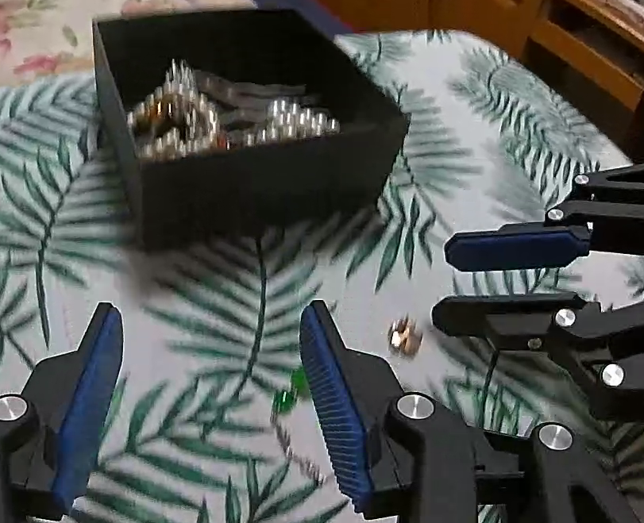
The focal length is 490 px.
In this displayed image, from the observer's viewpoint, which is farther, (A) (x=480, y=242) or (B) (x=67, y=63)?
(B) (x=67, y=63)

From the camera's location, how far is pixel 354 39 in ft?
1.243

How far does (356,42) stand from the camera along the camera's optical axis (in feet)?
1.239

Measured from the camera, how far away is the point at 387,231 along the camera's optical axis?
25.2 cm

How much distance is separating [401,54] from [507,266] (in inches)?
10.44

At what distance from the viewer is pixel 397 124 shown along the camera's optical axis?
0.216 m

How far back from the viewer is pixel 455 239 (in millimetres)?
195

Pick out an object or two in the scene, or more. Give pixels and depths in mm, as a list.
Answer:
- black box (254, 161): 189 mm

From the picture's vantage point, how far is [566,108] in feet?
1.345

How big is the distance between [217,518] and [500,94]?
38.3 cm

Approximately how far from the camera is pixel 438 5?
135.8cm

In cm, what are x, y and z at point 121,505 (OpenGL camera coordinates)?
(-6.2, -8.5, -14.1)

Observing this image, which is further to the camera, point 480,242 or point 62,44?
point 62,44

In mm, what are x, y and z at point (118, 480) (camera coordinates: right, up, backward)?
(-65, -78, -146)

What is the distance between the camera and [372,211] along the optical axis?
25.8cm

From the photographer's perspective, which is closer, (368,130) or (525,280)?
(368,130)

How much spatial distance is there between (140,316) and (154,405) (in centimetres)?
3.9

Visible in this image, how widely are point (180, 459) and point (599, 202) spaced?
188 millimetres
